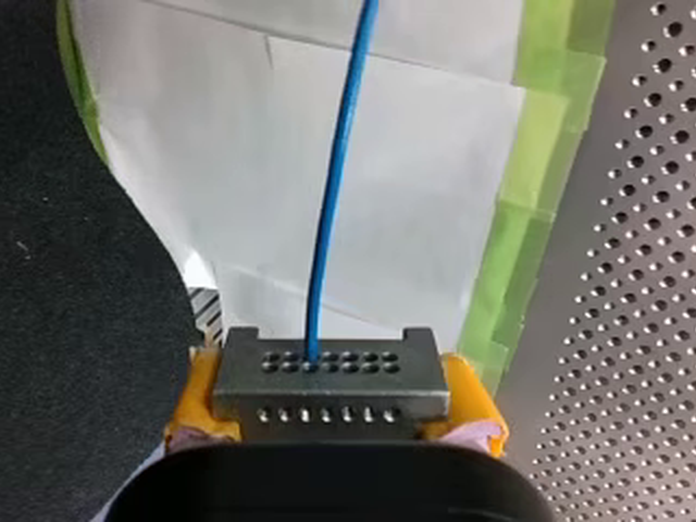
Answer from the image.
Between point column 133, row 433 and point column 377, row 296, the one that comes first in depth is point column 377, row 296.
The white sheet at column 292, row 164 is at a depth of 54.6 cm.
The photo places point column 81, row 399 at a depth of 58.7 cm.
